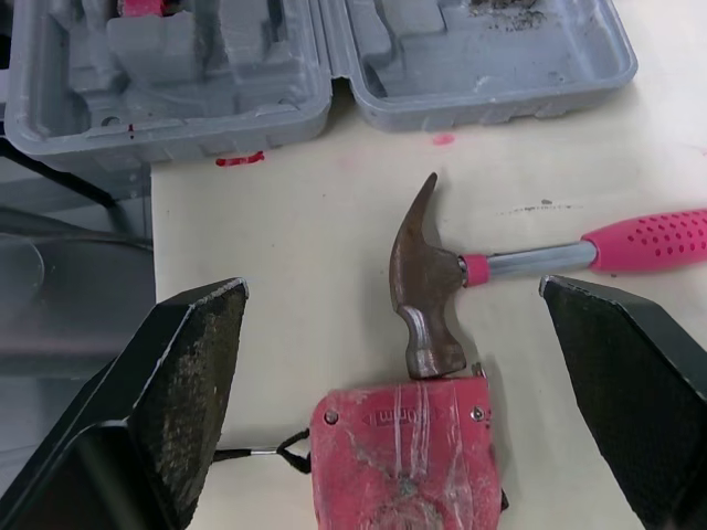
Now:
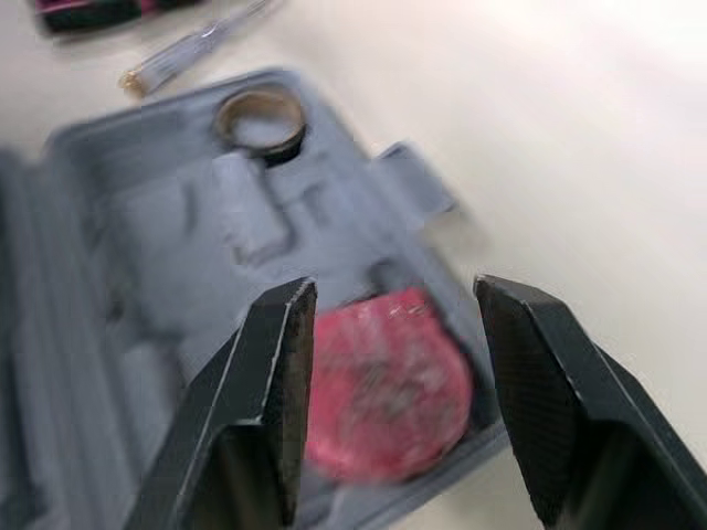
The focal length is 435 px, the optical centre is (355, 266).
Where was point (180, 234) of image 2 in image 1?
out of view
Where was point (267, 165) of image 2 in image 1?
out of view
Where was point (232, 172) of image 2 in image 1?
out of view
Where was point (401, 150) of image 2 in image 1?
out of view
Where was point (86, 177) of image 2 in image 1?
out of view
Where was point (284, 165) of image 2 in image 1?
out of view
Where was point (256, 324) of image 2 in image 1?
on the gripper
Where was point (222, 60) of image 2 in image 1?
out of view
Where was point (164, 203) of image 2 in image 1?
out of view
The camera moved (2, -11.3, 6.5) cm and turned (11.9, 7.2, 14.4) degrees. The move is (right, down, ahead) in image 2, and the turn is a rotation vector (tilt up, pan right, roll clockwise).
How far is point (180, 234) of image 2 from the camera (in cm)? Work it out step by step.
Same point in image 1: out of view, so can't triangulate
Estimated depth ≈ 19.3 cm
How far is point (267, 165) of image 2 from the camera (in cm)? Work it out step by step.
Same point in image 1: out of view, so can't triangulate
Estimated depth ≈ 20.7 cm
